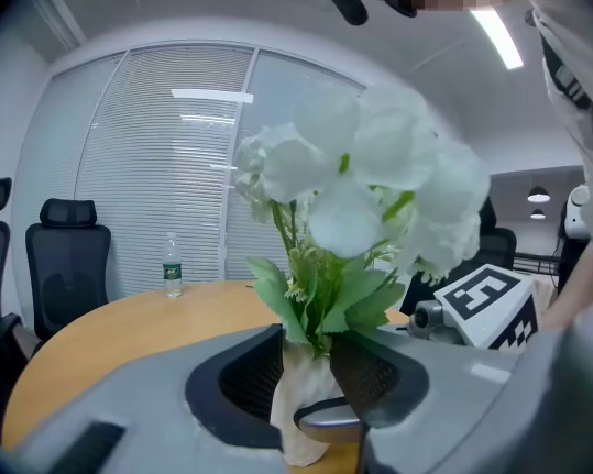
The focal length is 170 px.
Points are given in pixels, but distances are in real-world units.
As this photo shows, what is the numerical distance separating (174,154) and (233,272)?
0.792 metres

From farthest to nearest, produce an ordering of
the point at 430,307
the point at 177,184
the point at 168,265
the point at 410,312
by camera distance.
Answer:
the point at 177,184 → the point at 410,312 → the point at 168,265 → the point at 430,307

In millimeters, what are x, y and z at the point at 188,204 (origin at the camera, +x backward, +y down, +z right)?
(-863, -193, -618)

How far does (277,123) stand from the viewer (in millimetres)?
993

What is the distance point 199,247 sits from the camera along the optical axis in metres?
0.888

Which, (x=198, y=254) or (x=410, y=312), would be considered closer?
(x=410, y=312)

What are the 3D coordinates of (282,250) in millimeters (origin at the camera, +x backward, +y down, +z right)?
(-1016, 81, -88)

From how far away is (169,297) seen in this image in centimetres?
49.9

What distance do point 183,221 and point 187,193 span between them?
0.165 metres

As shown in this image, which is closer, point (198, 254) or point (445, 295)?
point (445, 295)

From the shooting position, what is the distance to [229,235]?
3.037ft

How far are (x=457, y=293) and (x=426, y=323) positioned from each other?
0.044 m

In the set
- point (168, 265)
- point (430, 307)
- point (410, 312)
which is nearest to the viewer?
point (430, 307)

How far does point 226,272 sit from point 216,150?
2.389ft

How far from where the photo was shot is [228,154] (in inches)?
35.84

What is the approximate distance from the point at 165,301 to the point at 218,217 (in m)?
0.558

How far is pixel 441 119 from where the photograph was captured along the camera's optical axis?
1.613 metres

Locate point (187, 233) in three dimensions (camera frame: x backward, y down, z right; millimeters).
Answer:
(-867, -23, -624)

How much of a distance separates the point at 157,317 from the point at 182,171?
82.0cm

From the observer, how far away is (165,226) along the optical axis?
82.6cm

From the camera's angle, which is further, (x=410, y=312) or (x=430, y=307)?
(x=410, y=312)

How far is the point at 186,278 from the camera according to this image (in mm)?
868

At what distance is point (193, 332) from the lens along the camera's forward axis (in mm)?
337
